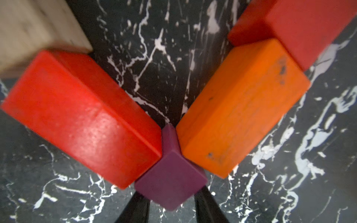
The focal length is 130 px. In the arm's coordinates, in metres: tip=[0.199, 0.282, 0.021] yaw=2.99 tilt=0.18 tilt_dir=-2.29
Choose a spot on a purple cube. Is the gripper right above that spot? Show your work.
Purple cube: pixel (171, 179)
Where the gripper would land: (179, 175)
Error right in the image ≈ -0.008 m
Error up in the image ≈ 0.028 m (as if seen from straight overhead; perspective puts the point's pixel below the landing spot)
Image right, in the arm's axes = (cos(yaw), sin(yaw)) = (cos(2.99), sin(2.99)) = (-0.989, 0.151)
Image up, in the arm's axes = (-sin(yaw), cos(yaw)) = (-0.151, -0.989)
Move = error right × image right + error up × image up = -0.008 × (-0.989, 0.151) + 0.028 × (-0.151, -0.989) = (0.004, -0.029) m
Goal = tip + move = (0.199, 0.282) + (0.004, -0.029) = (0.203, 0.253) m
Distance to move = √(0.004² + (-0.029)²) = 0.029 m
Lined up (within 0.02 m)? 0.029 ≥ 0.02, so no
